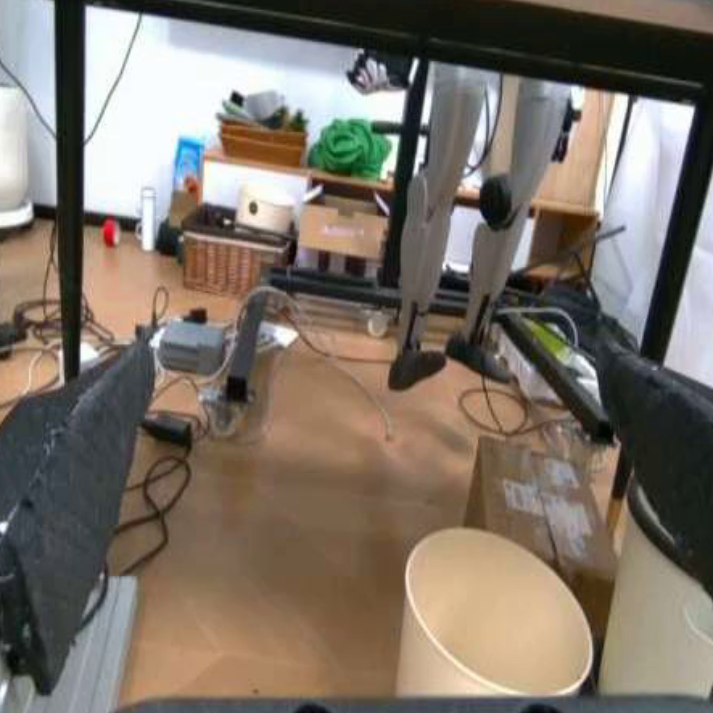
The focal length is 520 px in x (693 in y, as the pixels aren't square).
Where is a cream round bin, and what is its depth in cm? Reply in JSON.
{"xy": [493, 634], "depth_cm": 75.0}
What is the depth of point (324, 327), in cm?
205.6
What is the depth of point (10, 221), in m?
2.33
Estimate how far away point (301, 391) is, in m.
1.61
